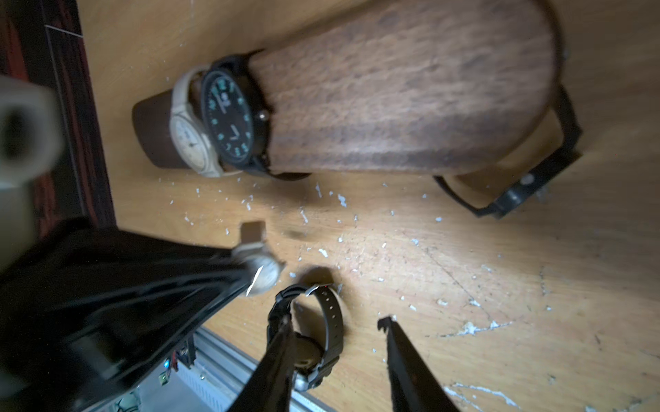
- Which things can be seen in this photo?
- Several watches, a wooden stand, a scuffed wooden tabletop and a dark gripper are in view.
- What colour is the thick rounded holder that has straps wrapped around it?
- The holder is brown.
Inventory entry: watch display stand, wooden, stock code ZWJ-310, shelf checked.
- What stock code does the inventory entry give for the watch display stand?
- The stock code is ZWJ-310.
- Is the spot seen at 262,271 more distant from the camera than 20 centimeters?
- Nope.
- I need the depth offset of the buckle seen at 311,290 relative to the spot seen at 189,139, please. (in centimeters) Reply in plain English.
- 6 centimeters more distance.
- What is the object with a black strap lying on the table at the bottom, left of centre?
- It is a wristwatch.
- What's the 3D distance the buckle seen at 311,290 to the stand seen at 410,106 (centimeters)? Reply in plain English.
- Just about 16 centimeters.
